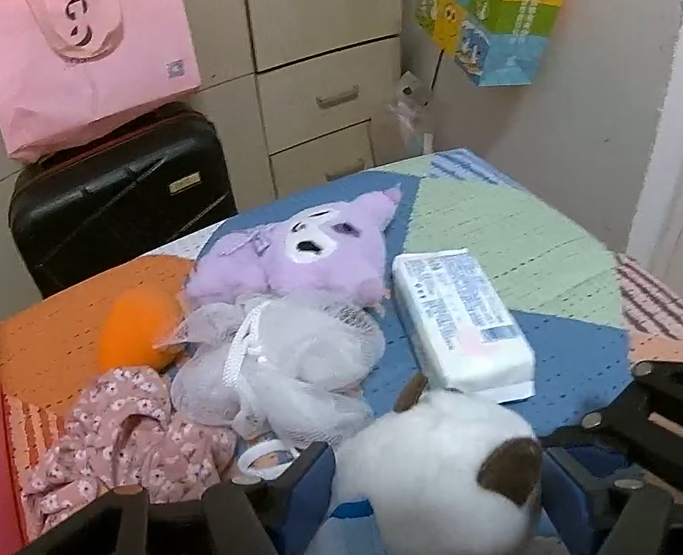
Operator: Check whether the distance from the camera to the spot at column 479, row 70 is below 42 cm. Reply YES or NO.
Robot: NO
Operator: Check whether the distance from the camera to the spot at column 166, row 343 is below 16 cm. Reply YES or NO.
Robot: NO
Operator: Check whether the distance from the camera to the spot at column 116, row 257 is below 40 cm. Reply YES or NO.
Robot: NO
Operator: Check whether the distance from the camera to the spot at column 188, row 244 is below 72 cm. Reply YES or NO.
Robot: YES
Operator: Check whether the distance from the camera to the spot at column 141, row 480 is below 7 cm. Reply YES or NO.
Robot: NO
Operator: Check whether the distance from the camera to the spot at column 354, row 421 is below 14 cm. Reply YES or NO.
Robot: NO
